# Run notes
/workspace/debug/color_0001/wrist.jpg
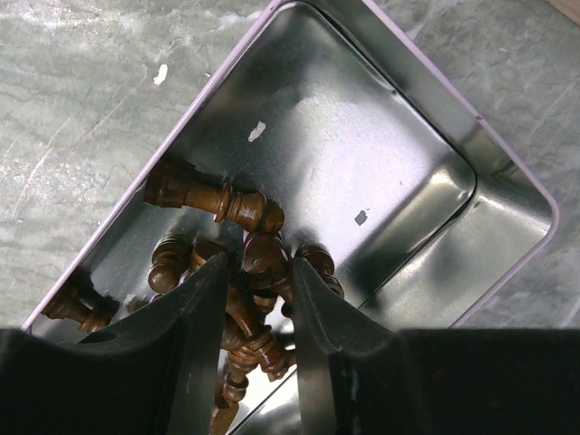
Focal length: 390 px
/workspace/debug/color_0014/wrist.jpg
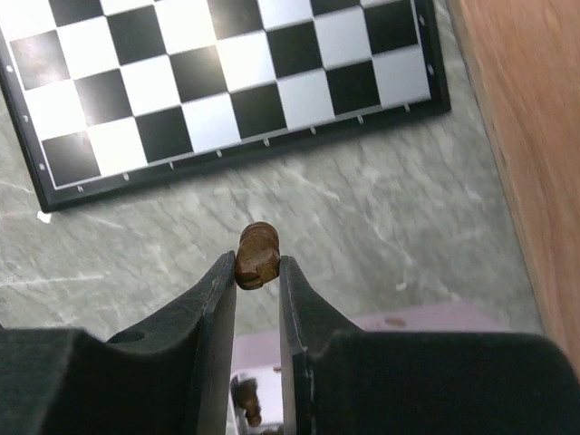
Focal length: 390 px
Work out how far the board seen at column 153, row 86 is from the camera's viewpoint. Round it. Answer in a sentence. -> The camera is 25 centimeters from the board seen at column 153, row 86.
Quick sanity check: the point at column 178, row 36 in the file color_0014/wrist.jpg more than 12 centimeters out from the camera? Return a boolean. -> true
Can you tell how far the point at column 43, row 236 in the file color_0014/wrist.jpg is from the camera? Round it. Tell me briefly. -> Estimated at 27 centimeters.
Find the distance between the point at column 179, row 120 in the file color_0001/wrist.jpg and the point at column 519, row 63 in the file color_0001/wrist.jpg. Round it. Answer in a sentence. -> My estimate is 14 centimeters.
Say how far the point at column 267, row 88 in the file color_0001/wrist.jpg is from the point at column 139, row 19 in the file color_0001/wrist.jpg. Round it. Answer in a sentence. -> The distance is about 5 centimeters.
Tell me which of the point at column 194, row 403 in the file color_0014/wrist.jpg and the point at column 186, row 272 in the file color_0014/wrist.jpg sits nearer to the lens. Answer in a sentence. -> The closer one is the point at column 194, row 403 in the file color_0014/wrist.jpg.
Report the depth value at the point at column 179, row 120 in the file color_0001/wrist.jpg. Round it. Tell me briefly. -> About 15 centimeters.
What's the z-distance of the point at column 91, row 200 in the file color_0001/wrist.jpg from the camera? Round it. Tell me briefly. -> About 16 centimeters.
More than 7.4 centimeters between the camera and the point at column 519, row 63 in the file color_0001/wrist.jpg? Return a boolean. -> true
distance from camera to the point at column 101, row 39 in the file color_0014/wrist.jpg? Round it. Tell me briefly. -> 24 centimeters, roughly.
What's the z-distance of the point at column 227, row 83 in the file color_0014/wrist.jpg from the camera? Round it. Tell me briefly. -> About 25 centimeters from the camera.
